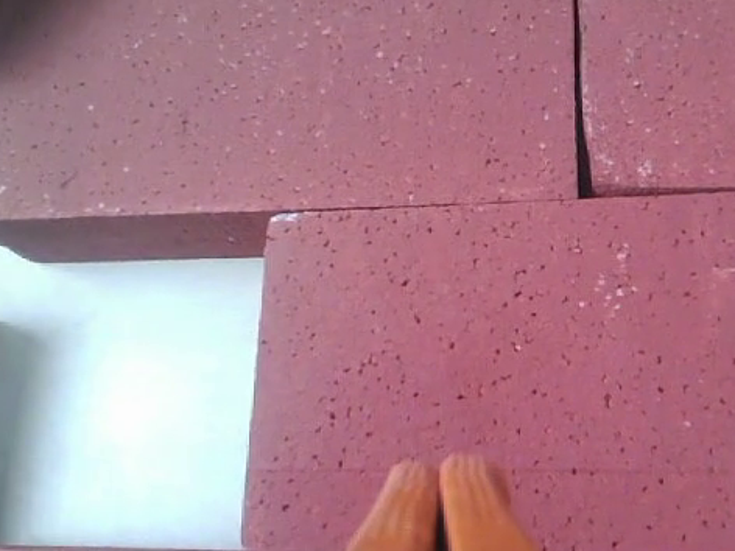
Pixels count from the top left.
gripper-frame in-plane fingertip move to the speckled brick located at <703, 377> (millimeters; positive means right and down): (82, 31)
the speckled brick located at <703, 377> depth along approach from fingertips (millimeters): 116
